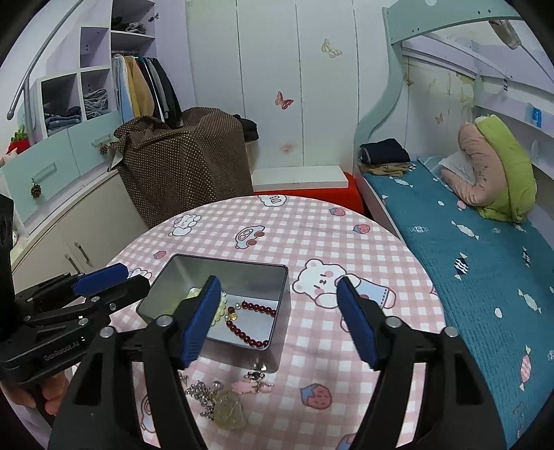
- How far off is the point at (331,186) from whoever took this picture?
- 1262mm
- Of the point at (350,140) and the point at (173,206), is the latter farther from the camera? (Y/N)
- N
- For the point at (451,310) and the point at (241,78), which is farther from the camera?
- The point at (241,78)
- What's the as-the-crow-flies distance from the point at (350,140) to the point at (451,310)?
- 1269mm
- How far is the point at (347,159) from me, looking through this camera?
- 1454mm
